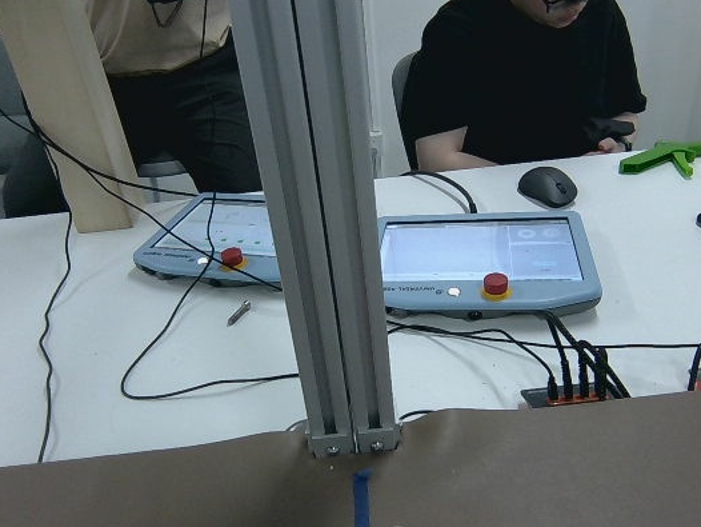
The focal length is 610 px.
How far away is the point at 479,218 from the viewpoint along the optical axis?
0.898m

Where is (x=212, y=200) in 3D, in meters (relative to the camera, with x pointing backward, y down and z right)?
(-1.052, -0.105, -0.232)

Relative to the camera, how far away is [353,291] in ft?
1.261

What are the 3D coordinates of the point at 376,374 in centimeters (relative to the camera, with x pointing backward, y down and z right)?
(-41.7, 7.6, 1.8)

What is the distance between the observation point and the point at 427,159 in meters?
1.277

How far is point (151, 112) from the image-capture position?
1359 millimetres

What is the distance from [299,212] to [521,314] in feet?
1.532

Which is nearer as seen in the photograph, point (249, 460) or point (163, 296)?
point (249, 460)

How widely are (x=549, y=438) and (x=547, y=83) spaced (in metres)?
0.922

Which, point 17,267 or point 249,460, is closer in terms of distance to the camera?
point 249,460

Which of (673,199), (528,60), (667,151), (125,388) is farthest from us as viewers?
(528,60)

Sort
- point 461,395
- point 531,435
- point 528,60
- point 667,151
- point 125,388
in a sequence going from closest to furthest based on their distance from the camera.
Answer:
point 531,435 < point 461,395 < point 125,388 < point 667,151 < point 528,60

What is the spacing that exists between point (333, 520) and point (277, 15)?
316mm

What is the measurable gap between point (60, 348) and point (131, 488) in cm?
40.3

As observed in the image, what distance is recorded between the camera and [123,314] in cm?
84.7

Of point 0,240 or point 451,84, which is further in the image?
point 451,84

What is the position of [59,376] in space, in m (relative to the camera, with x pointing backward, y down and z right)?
(-0.749, 0.136, -0.349)

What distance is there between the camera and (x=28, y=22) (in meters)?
0.896

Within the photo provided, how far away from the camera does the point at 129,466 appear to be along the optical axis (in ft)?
1.563

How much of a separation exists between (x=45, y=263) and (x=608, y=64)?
3.746ft

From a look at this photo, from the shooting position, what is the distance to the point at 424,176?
1.120 metres

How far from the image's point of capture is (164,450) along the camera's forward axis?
0.485m

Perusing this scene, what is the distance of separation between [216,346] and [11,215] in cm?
66.4
